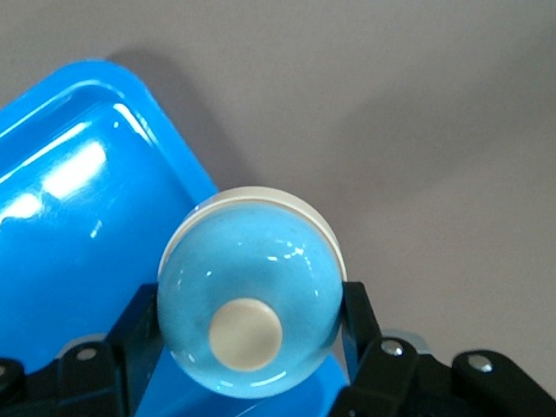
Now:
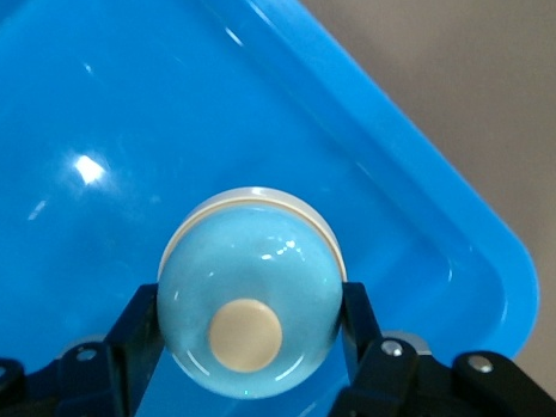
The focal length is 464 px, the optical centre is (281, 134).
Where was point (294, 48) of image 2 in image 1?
hidden
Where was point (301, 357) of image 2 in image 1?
moved
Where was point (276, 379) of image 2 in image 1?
moved
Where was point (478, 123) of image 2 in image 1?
hidden
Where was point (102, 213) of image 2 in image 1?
[71, 285]
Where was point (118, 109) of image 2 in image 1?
[95, 220]
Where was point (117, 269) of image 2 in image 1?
[75, 323]
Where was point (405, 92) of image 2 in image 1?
hidden
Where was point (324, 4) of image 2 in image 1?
[246, 176]
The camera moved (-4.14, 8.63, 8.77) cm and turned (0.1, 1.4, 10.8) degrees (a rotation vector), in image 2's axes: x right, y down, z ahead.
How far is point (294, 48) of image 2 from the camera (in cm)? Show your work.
Same point in image 1: hidden, so can't triangulate
Depth by eye ≈ 16.8 cm
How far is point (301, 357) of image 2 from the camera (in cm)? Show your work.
Same point in image 1: it moved, so can't triangulate
Depth by eye ≈ 13.0 cm
